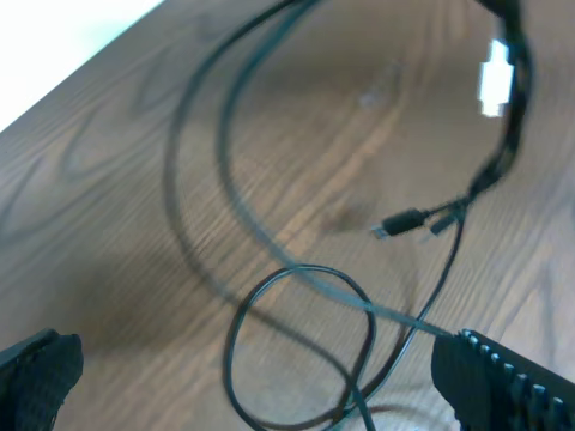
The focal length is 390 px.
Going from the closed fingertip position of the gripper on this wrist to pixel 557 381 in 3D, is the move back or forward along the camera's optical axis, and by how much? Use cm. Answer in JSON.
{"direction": "back", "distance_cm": 2.4}

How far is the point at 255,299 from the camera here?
332 millimetres

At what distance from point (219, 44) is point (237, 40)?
0.023 meters

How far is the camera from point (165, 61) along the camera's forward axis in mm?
454

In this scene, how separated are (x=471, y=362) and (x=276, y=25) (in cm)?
48.4

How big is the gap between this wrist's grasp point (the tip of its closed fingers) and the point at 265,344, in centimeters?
23.3

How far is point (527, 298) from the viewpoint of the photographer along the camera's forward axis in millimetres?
344

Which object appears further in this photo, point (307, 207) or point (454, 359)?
point (307, 207)

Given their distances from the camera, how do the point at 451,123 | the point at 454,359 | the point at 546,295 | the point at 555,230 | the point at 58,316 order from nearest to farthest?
the point at 454,359 → the point at 58,316 → the point at 546,295 → the point at 555,230 → the point at 451,123

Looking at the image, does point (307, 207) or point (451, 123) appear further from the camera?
point (451, 123)

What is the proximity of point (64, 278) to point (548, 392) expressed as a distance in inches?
14.15

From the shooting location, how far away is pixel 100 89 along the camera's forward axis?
43.1 centimetres

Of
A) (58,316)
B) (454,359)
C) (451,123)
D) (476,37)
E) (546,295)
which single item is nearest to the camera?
(454,359)

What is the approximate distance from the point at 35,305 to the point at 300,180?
265 millimetres

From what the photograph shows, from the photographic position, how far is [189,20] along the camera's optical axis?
48.6cm

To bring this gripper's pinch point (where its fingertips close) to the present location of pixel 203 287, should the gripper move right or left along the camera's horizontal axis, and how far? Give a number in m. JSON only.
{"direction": "left", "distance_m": 0.066}

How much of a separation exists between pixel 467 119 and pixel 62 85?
45.6 centimetres

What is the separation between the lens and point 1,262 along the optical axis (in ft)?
1.098

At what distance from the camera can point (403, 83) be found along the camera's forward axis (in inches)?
17.69

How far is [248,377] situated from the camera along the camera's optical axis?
304mm

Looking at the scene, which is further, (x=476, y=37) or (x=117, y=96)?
(x=476, y=37)

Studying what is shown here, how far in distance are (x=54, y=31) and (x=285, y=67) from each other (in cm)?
25.7

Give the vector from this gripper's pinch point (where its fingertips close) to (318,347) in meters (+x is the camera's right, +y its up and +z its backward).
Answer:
(0.032, -0.073, -0.222)

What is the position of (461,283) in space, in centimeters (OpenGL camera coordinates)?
(15.0, -5.9, -34.7)

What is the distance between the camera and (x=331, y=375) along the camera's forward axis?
0.308 m

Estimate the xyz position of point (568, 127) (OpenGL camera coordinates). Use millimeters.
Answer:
(295, 93, -429)

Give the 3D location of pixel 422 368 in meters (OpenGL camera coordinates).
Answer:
(0.106, -0.121, -0.314)
